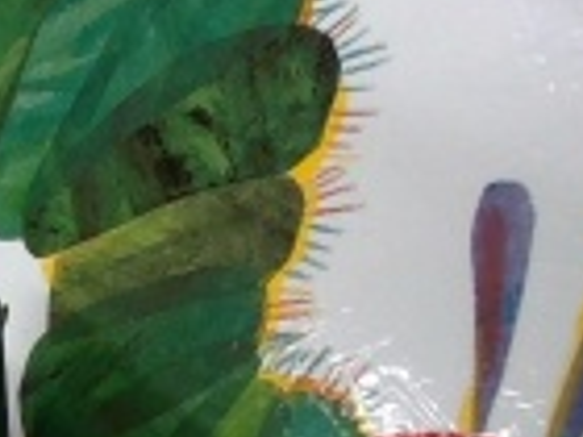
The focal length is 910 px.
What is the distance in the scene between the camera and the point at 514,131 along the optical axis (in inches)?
3.29

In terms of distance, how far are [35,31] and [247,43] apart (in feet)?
0.098

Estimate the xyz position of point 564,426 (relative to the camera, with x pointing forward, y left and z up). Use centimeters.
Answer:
(7.5, -2.2, -1.7)

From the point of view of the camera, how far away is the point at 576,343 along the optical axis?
0.077 m

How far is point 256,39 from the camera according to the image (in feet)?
0.308

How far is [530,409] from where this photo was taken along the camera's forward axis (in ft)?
0.251

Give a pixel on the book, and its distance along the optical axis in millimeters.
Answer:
(480,226), 82 millimeters

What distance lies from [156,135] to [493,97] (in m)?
0.034

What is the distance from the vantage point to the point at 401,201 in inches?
3.35

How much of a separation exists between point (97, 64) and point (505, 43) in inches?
1.70

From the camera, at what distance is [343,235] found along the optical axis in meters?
0.086

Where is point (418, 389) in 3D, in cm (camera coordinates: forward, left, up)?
(8.1, -1.1, -1.5)

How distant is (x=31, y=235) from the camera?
3.85 inches

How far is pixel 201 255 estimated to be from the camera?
90 mm
